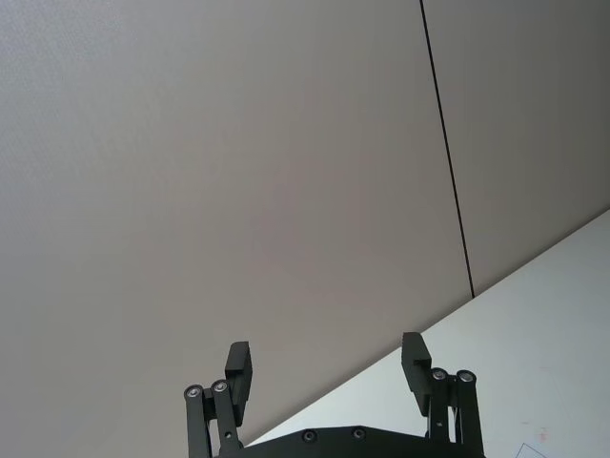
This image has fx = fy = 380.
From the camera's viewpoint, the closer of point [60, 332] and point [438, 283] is point [60, 332].
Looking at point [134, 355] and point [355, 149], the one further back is point [355, 149].
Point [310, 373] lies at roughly 469 mm from the camera.
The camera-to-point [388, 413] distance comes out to 400 mm.
